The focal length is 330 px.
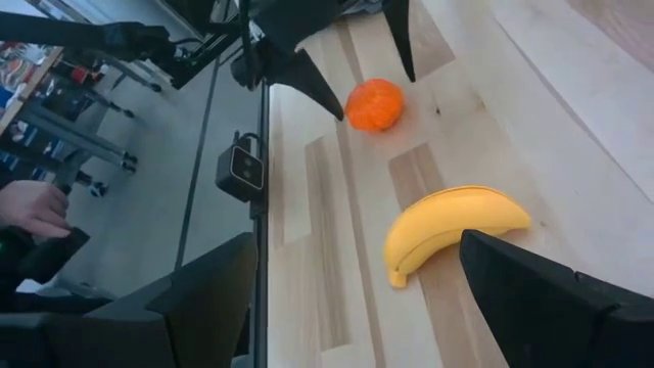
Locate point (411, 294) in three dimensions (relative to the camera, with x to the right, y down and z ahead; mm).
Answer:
(57, 75, 227)

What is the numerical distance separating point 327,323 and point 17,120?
3.50m

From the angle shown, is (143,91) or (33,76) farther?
(143,91)

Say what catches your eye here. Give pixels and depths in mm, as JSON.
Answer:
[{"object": "banana", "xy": [449, 230], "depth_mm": 208}]

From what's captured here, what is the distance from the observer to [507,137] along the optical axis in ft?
0.78

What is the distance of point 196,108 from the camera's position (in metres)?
3.06

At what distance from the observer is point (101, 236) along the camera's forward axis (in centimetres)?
294.3

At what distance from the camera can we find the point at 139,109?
13.305ft

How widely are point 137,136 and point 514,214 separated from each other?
13.593 feet

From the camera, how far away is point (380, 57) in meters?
0.37

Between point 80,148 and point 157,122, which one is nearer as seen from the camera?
point 80,148

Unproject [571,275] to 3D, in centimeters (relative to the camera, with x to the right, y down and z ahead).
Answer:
(5.3, 2.0, 7.1)

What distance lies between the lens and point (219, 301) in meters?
0.08

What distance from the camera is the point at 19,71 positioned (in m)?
2.85

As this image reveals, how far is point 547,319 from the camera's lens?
0.224ft

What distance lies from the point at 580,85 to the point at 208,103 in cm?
304.7

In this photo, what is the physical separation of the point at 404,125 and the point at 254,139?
204mm

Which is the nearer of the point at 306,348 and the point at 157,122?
the point at 306,348
